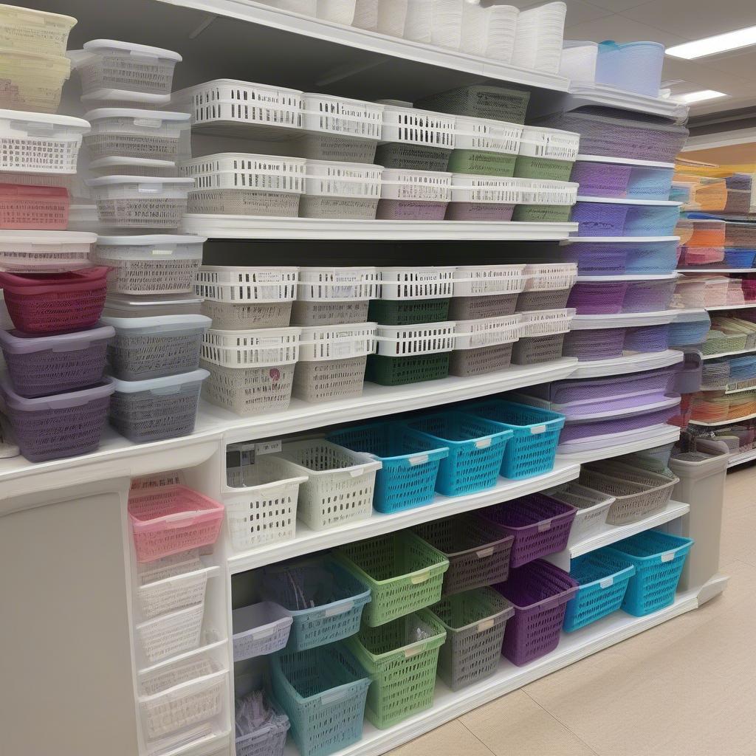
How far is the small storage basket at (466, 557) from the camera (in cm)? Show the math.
Edge pixels: (414, 528), (506, 578)
Physical span ≈ 34.8 cm
Apparent span = √((506 - 414)² + (578 - 528)²) = 105 px
Focal length ≈ 690 px
Distance from the camera = focal length × physical span / apparent span = 690 × 34.8 / 105 = 228.7 cm
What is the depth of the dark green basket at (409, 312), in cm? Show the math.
Edge pixels: (369, 313), (449, 312)
Physical span ≈ 24.4 cm
Apparent span = √((449 - 369)² + (313 - 312)²) = 80 px
Distance from the camera = focal length × physical span / apparent span = 690 × 24.4 / 80 = 210.4 cm
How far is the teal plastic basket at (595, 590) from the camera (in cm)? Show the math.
Edge pixels: (630, 561), (565, 632)
Physical span ≈ 37.3 cm
Apparent span = √((630 - 565)² + (632 - 561)²) = 96 px
Distance from the camera = focal length × physical span / apparent span = 690 × 37.3 / 96 = 268.1 cm
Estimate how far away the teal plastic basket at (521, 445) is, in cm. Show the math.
Edge pixels: (472, 416), (563, 416)
Physical span ≈ 31.0 cm
Apparent span = 563 - 472 = 91 px
Distance from the camera = focal length × physical span / apparent span = 690 × 31.0 / 91 = 235.1 cm
